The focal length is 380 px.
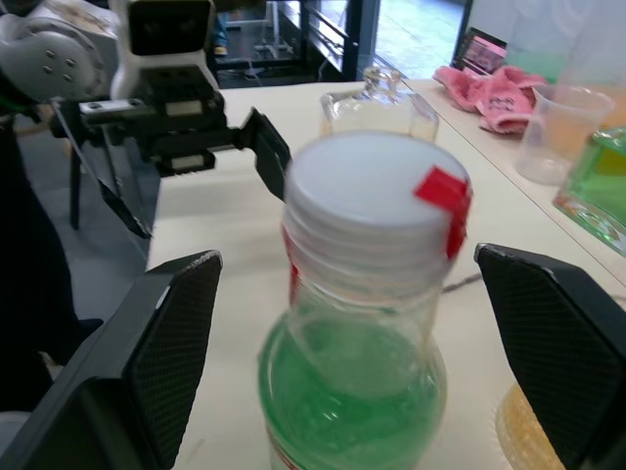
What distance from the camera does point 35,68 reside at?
25.8 cm

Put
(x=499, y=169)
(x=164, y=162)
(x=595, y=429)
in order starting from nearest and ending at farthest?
(x=595, y=429)
(x=164, y=162)
(x=499, y=169)

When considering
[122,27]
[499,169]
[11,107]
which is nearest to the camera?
[122,27]

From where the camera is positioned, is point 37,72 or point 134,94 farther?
point 37,72

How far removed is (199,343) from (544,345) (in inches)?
2.76

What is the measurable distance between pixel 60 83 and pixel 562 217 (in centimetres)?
46.4

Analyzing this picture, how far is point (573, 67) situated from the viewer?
1.517 feet

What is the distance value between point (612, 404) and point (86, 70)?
326 mm

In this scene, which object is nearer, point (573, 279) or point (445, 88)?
point (573, 279)

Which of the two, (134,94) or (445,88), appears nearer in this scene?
(134,94)

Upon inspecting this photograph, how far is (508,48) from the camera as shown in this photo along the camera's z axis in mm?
576

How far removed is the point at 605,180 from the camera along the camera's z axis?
1.140 feet

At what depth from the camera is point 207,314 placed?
0.296 feet

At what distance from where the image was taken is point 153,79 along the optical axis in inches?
7.94

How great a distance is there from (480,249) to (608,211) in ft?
1.124

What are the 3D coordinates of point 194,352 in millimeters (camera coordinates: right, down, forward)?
(-25, 25, 79)

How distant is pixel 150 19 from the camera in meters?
0.183

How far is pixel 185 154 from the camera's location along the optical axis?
0.225 m

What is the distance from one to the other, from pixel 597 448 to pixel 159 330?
75 mm

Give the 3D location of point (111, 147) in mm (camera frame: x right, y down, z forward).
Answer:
(-112, -46, 210)

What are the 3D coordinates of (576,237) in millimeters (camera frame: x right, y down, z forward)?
(257, 7, 371)

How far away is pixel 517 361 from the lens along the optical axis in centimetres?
8.4

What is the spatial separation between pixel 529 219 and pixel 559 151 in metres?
0.089
